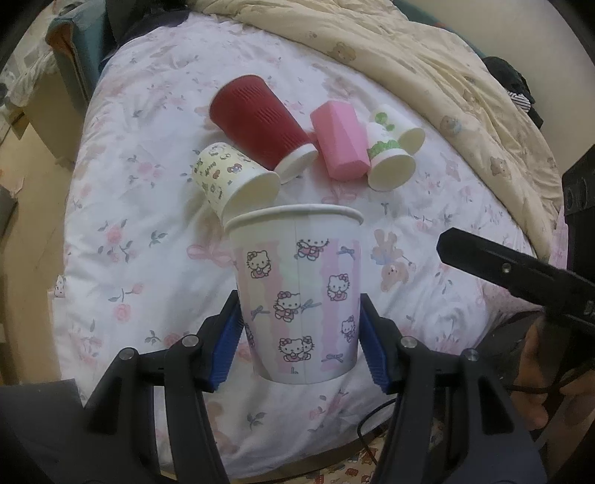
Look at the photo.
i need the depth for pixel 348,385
187 millimeters
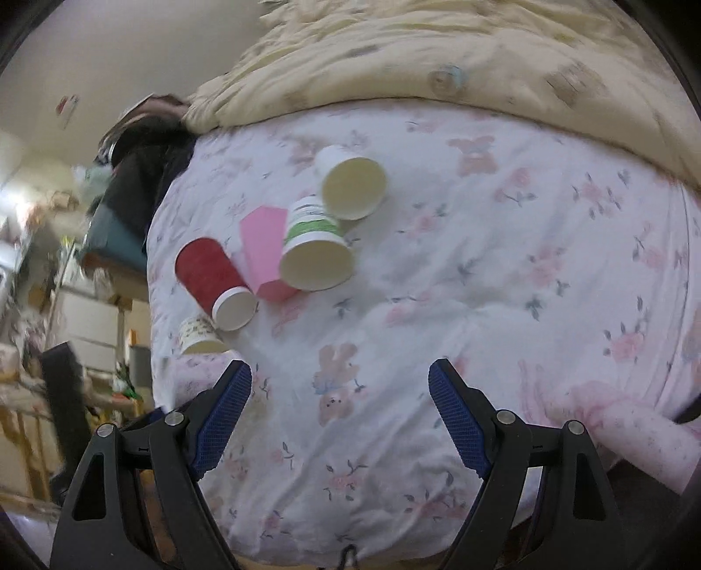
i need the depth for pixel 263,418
275 millimeters
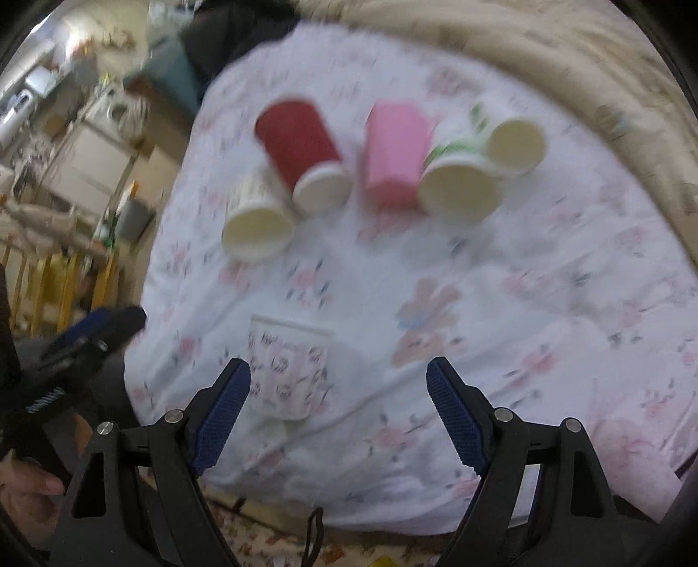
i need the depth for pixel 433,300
212 millimeters
